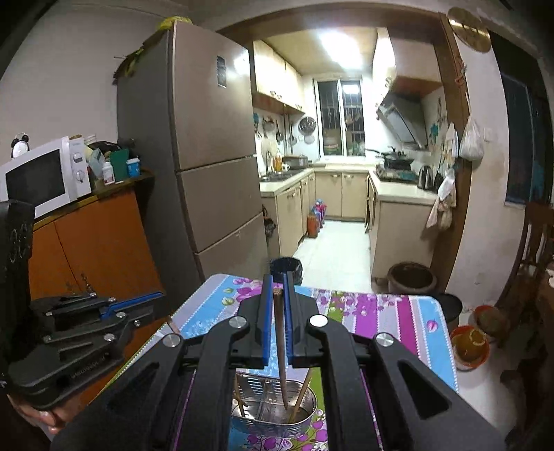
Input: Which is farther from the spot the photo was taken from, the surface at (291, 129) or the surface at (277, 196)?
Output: Out of the surface at (291, 129) and the surface at (277, 196), the one further from the camera is the surface at (291, 129).
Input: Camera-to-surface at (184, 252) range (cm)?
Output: In this image, the depth of the surface at (184, 252) is roughly 90.9 centimeters.
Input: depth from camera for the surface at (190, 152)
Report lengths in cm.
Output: The surface at (190, 152) appears at a camera distance of 76.1 centimeters.
